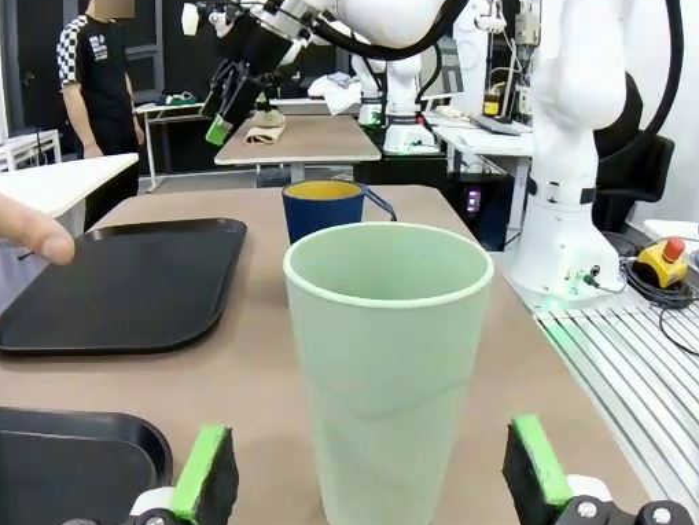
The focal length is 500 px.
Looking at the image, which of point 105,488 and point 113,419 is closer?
point 105,488

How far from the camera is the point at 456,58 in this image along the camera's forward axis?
3.157 meters

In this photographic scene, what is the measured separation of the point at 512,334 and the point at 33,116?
17.764ft

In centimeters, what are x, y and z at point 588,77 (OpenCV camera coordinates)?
(33.2, -26.6, 61.3)

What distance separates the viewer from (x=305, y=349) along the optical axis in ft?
0.653

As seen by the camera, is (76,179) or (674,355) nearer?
(674,355)

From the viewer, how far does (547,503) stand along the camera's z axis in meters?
0.093

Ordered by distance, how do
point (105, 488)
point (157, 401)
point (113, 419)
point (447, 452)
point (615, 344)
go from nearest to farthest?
point (447, 452) → point (105, 488) → point (113, 419) → point (157, 401) → point (615, 344)

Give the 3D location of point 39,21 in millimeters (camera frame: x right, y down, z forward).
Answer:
(-3207, -2535, 3999)

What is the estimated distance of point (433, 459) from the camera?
0.216m

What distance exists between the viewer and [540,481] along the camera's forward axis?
99mm

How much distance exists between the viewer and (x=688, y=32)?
7.898ft

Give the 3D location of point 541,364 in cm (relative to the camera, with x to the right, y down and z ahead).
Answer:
(16.6, 8.7, 40.0)

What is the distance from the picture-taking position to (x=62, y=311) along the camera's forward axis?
0.484 metres

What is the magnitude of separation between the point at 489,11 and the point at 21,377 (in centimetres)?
325.2

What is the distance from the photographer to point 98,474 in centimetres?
28.0

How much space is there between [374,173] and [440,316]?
1.810 meters

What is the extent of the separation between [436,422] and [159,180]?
4974mm

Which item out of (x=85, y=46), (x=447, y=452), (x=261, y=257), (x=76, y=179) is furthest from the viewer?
(x=85, y=46)

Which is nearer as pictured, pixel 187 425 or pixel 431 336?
pixel 431 336

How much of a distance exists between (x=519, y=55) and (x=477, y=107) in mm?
1689

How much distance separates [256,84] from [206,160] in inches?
175.62

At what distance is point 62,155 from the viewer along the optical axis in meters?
3.926
